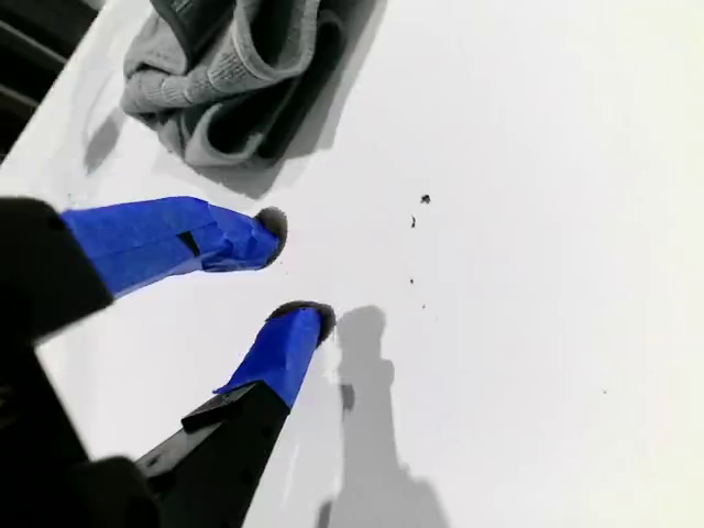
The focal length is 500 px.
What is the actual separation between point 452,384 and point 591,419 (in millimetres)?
35

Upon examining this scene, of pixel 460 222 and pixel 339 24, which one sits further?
pixel 339 24

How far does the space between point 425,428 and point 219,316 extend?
11.3cm

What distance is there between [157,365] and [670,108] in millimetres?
219

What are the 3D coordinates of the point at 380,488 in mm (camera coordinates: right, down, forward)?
(7, 62, 138)

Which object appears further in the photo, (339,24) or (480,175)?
(339,24)

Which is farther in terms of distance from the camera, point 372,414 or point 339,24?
point 339,24

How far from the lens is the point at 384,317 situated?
158mm

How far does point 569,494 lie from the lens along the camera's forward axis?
109 millimetres

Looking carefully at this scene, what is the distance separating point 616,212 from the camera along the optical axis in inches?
4.90

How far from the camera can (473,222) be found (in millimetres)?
150

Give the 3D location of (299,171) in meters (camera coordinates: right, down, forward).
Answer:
(-0.024, -0.039, 0.212)

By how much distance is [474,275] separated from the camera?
0.143 metres

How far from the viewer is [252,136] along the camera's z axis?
0.209 m

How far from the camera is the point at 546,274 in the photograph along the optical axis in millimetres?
130

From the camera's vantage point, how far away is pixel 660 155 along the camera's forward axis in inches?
4.84

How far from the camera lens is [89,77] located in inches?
18.51

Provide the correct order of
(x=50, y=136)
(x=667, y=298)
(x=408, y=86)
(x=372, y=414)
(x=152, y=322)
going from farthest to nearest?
(x=50, y=136)
(x=152, y=322)
(x=408, y=86)
(x=372, y=414)
(x=667, y=298)

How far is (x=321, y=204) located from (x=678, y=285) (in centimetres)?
12.4

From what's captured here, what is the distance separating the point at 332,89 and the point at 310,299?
0.095m

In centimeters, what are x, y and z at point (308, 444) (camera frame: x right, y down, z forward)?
(-1.5, 5.8, 15.9)

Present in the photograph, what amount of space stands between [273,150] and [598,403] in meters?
0.167

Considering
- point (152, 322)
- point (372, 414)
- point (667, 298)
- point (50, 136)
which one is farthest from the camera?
point (50, 136)
